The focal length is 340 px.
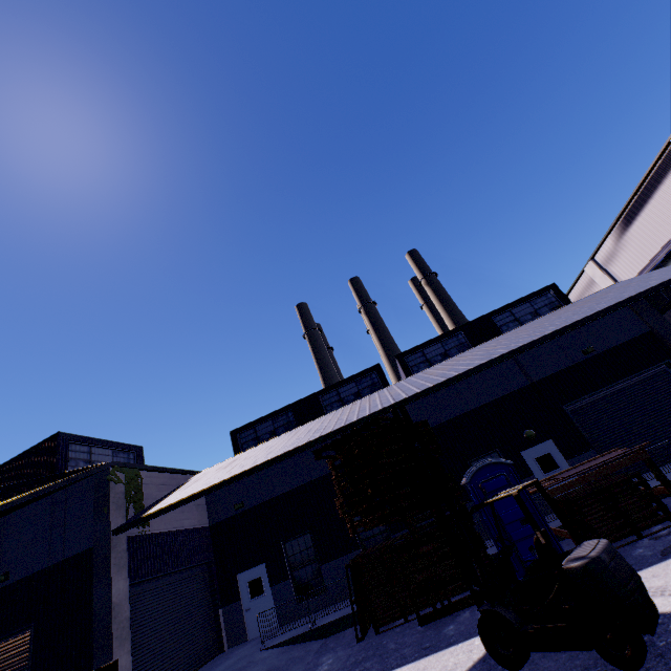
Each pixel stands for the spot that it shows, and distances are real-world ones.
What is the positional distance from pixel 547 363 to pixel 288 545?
15.2 meters

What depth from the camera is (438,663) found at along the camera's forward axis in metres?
6.51

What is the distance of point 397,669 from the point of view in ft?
22.9

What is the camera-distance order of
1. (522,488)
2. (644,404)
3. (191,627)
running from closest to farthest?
1. (522,488)
2. (191,627)
3. (644,404)

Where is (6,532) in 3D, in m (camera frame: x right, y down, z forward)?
(-12.74, 7.62, 13.00)

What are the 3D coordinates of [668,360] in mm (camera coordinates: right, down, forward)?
(14883, 1102, 15000)

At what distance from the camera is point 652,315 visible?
15.8 metres

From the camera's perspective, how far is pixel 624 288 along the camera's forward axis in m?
13.4

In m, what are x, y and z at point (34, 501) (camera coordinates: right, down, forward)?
(-11.09, 6.11, 12.34)

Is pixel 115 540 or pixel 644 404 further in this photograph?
pixel 644 404

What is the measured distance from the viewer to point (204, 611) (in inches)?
575

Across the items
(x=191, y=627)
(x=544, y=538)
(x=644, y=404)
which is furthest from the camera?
(x=644, y=404)

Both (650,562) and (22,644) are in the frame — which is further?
(22,644)

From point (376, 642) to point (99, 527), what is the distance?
10.0 m

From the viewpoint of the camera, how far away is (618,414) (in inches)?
587

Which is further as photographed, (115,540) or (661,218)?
(661,218)

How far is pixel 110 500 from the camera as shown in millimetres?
12266

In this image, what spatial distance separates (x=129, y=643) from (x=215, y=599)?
520 cm

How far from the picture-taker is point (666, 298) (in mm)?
15531

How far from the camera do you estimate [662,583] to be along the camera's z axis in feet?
19.5

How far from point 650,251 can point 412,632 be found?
58.9ft

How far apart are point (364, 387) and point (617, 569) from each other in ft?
55.5

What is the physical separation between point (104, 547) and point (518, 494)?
13398mm
